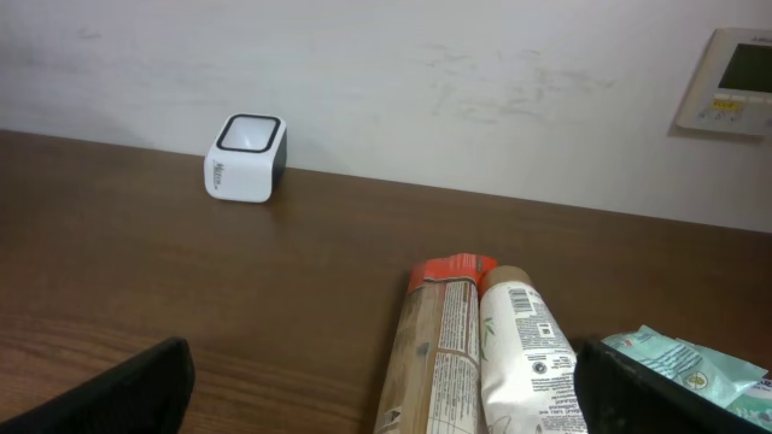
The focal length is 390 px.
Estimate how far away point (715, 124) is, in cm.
52.0
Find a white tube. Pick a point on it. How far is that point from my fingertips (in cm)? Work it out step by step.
Where the fingertips would meet: pixel (381, 359), depth ≈ 9.5 cm
White tube: pixel (526, 355), depth ≈ 23.7 cm
Forward = object depth - fingertip depth = 23.7 - 9.5 = 14.2 cm
Right of the fingertips ≈ 8.8 cm
Down from the fingertips ≈ 5.0 cm
Total distance = √(forward² + right² + down²) = √(14.2² + 8.8² + 5.0²) = 17.4 cm
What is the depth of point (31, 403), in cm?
26.1
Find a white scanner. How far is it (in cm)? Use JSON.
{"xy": [247, 157], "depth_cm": 51.5}
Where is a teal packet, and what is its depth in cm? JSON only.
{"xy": [699, 369], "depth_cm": 24.5}
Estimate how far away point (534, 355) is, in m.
0.24
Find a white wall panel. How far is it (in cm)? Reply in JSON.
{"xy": [697, 113], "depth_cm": 51.7}
